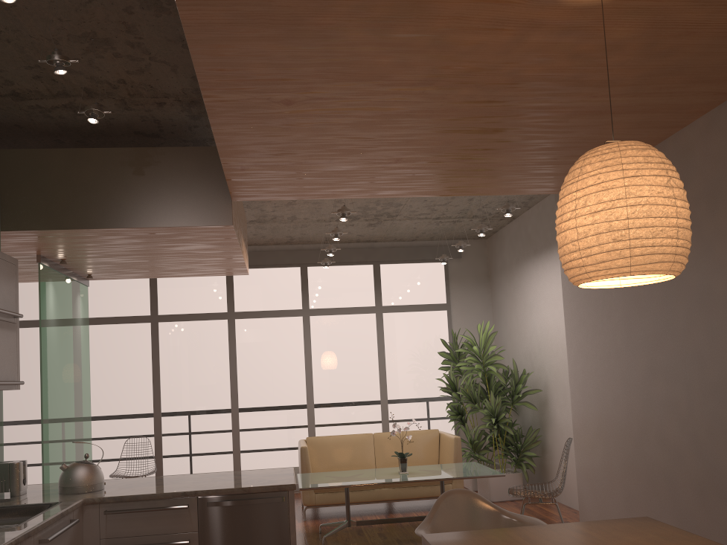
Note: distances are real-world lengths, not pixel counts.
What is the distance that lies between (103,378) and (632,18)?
784cm

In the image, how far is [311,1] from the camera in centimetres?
235

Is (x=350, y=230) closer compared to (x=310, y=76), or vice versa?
(x=310, y=76)

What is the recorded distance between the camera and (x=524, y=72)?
117 inches

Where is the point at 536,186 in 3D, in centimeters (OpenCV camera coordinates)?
(123, -61, 477)

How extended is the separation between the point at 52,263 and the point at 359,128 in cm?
337

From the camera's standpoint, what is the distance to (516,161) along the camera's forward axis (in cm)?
420

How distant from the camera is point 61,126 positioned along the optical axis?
4758mm

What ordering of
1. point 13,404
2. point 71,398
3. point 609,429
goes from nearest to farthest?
point 609,429 < point 71,398 < point 13,404

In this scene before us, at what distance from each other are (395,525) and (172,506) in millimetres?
3383

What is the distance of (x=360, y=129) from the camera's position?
3.52m

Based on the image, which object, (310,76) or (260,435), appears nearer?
(310,76)

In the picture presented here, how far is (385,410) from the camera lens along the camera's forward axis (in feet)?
29.3

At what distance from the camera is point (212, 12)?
2375 millimetres

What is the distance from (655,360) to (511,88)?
2.00 meters

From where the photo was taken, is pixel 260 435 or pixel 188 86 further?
pixel 260 435

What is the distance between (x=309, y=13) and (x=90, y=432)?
5.22 meters

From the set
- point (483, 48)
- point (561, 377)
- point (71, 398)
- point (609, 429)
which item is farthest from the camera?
point (561, 377)

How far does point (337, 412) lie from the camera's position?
8.87m

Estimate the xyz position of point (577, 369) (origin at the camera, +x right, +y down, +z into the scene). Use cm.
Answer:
(167, 76, 511)

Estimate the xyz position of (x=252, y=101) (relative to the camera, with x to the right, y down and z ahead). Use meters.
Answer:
(-0.51, -0.79, 3.11)

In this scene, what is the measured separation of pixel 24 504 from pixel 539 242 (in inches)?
233

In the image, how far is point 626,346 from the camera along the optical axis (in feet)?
14.4
